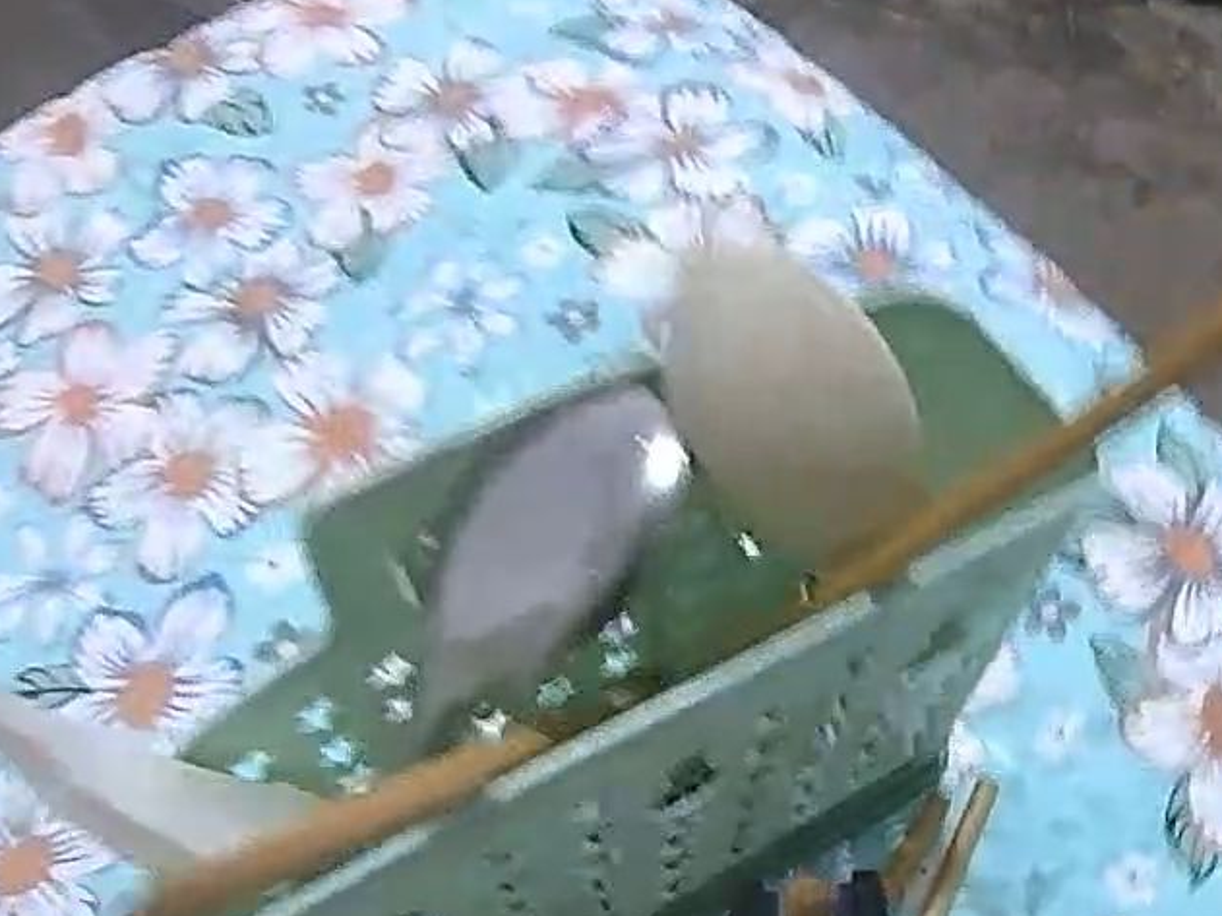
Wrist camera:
Suppose the image is mirrored top-to-bottom; is the white spoon at column 787, row 397 then positioned lower in it than the grey spoon at column 535, row 552? Yes.
If a caption for this image read 'the white spoon at column 787, row 397 is on the left, the grey spoon at column 535, row 552 is on the right', would the caption contain an error? Yes.
If the grey spoon at column 535, row 552 were exchanged with the white spoon at column 787, row 397, would the grey spoon at column 535, row 552 have to travel leftward in the camera's view? No.
